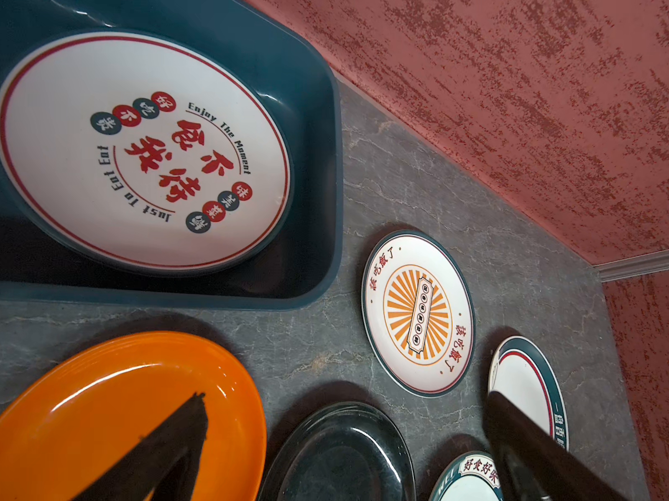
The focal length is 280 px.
When the point at (333, 331) and the point at (359, 21) are compared by camera distance, the farther is the point at (359, 21).
When the point at (527, 445) and the point at (377, 264) are compared by camera distance, the farther is the point at (377, 264).
When the point at (305, 316) and the point at (127, 235) are compared by camera distance, the farther is the point at (305, 316).
A straight line from the point at (359, 21) to the point at (333, 331) would be 368 mm long.
The 3D distance between the point at (127, 235) and the point at (642, 249) comes to 970 mm.
The depth of the point at (642, 249) is 632 mm.
Taking depth into account, the point at (377, 264) and the point at (527, 445) are 253 mm apart.
